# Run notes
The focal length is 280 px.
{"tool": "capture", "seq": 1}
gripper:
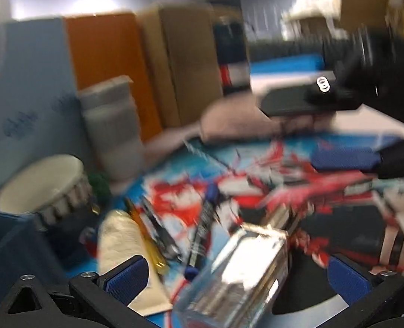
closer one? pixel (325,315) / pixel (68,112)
Pixel (325,315).
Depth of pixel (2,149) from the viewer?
26 cm.
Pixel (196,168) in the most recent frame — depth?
41 cm.
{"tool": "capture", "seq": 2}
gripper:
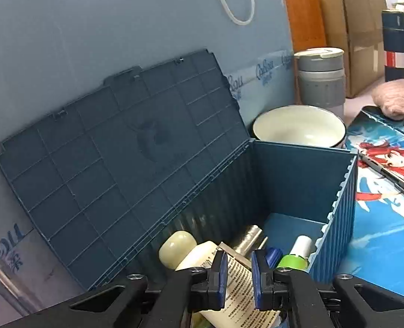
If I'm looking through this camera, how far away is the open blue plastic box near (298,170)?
26 cm.
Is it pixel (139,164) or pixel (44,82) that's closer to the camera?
Pixel (44,82).
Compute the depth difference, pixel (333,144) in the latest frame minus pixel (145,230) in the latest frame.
9 cm.
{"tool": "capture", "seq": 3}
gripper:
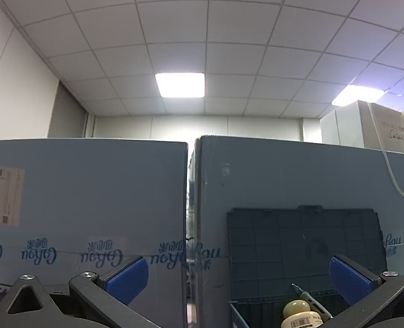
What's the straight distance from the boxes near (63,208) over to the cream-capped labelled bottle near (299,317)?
29 cm.
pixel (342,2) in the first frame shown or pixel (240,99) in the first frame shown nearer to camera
Pixel (240,99) in the first frame shown.
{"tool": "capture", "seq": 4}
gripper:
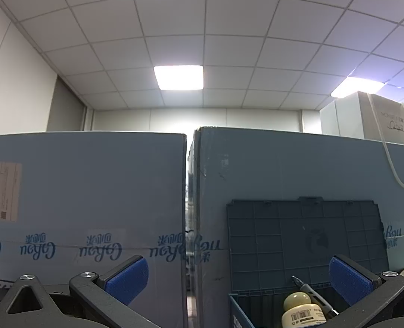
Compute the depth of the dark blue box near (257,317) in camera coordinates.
25 cm.
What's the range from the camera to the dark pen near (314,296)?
24 cm.
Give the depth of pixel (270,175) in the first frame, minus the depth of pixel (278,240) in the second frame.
8 cm.
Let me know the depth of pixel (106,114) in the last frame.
432 cm.
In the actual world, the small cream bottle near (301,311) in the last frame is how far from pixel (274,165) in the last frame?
17 cm.
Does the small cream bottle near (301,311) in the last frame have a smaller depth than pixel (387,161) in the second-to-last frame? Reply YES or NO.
YES.
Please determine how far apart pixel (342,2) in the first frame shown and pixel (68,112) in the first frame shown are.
173 cm.
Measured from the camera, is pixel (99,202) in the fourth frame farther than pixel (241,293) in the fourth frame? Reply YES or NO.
YES.
